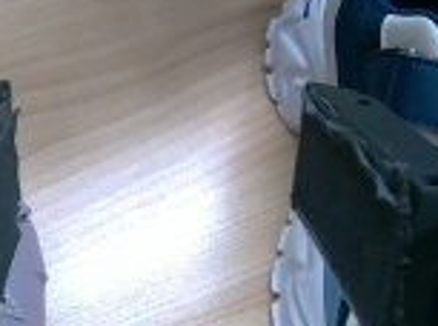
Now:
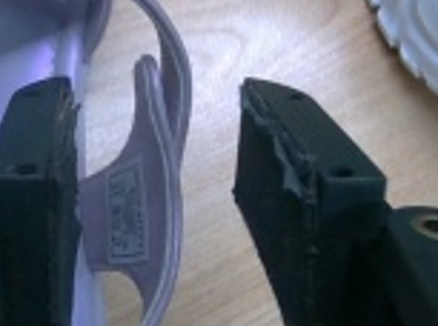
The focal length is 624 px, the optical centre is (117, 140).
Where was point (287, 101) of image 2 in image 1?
on the gripper
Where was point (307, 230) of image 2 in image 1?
on the gripper
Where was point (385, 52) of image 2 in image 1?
out of view
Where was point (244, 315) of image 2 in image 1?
out of view
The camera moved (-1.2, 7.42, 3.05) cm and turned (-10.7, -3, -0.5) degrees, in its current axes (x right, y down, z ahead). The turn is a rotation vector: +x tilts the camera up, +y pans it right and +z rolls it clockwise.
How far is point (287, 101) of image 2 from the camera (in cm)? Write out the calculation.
Match in image 1: it moves with the camera, so can't triangulate
Depth by eye ≈ 10.0 cm
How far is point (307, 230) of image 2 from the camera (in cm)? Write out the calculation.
Match in image 1: it moves with the camera, so can't triangulate
Depth by eye ≈ 8.1 cm
